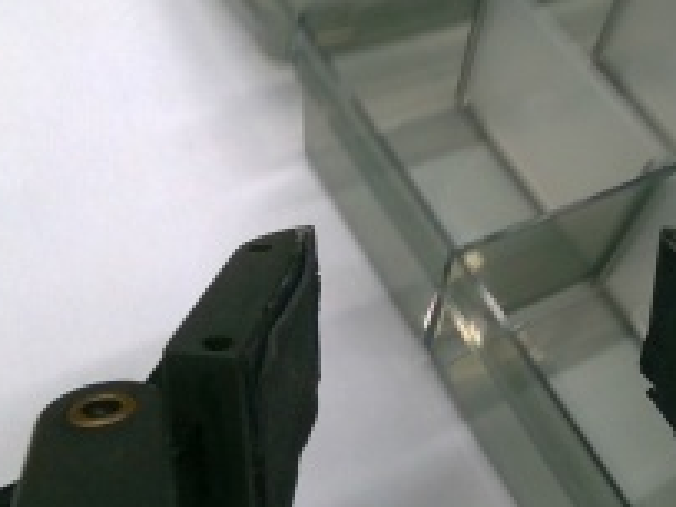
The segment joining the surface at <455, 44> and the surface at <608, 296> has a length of 89 mm.
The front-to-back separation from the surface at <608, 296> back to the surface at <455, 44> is 46 mm.
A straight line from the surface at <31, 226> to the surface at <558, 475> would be 126 mm long.
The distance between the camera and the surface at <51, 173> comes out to 178 mm.
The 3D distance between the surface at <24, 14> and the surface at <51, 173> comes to 57 mm.
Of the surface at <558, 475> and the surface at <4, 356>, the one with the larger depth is the surface at <4, 356>.
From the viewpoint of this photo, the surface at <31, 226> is 170 mm away.
